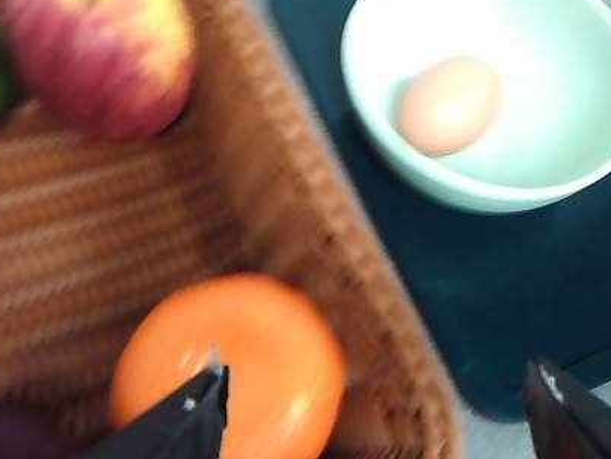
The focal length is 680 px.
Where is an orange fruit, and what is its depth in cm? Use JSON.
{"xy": [279, 348], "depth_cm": 22.4}
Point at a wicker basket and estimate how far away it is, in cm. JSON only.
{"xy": [35, 240], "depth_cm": 28.9}
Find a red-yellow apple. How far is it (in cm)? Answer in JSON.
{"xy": [98, 21], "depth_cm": 25.9}
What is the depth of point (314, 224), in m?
0.264
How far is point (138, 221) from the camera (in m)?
0.301
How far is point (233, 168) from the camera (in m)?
0.304
